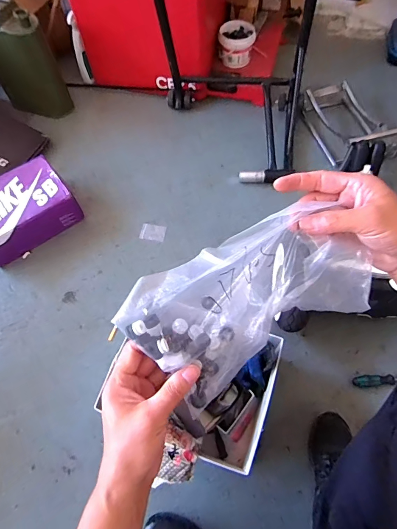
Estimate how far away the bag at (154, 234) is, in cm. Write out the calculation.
Endpoints: (140, 230), (165, 235)
True size ≈ 8.3 cm
Size in pixels = √((165 − 140)² + (235 − 230)²) = 25 px
Focal length ≈ 340 px
Distance = focal length × true size / size in pixels = 340 × 8.3 / 25 = 112.9 cm
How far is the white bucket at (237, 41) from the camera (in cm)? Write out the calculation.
Endpoints: (236, 19), (236, 69)
True size ≈ 19.8 cm
Size in pixels = 69 − 19 = 50 px
Distance = focal length × true size / size in pixels = 340 × 19.8 / 50 = 134.6 cm
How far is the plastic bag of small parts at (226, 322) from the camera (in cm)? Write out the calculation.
Endpoints: (125, 336), (338, 202)
True size ≈ 26.0 cm
Size in pixels = √((338 − 125)² + (336 − 202)²) = 252 px
Distance = focal length × true size / size in pixels = 340 × 26.0 / 252 = 35.1 cm
